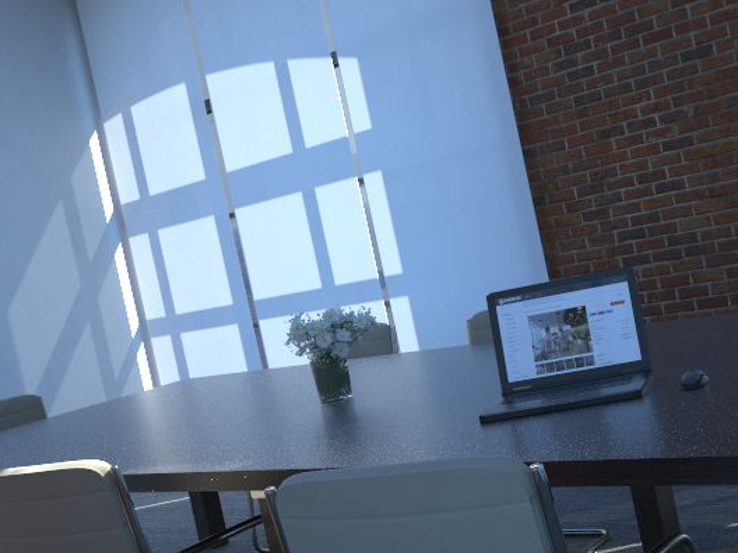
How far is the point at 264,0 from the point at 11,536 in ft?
17.0

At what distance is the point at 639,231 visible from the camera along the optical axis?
6175 mm

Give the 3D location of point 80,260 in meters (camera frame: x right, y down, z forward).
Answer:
(-2.08, -0.12, 9.05)

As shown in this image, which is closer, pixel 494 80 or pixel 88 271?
pixel 494 80

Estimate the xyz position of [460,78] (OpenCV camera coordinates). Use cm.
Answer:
(50, -108, 673)

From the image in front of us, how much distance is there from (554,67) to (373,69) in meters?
1.23

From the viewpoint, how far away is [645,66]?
19.7 feet

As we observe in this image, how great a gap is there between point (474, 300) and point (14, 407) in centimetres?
252

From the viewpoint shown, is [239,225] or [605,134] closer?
[605,134]

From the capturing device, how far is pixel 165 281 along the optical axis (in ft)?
29.5

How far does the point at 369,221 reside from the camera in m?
8.22

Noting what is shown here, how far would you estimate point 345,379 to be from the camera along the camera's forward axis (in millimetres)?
3982

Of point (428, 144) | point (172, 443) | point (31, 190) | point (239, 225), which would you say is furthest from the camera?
point (31, 190)

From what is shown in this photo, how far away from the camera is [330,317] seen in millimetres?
3951

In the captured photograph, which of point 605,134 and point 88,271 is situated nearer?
point 605,134

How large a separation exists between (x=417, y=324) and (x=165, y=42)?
280 centimetres

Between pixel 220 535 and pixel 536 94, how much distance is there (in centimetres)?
390

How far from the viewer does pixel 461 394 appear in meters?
3.50

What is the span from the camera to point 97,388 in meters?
9.01

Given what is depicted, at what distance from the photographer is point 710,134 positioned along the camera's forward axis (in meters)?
5.80

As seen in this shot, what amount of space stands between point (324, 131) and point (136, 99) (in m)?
1.94

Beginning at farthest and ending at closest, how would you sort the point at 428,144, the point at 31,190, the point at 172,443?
the point at 31,190 → the point at 428,144 → the point at 172,443

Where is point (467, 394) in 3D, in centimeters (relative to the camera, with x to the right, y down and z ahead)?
(28, 33, 347)
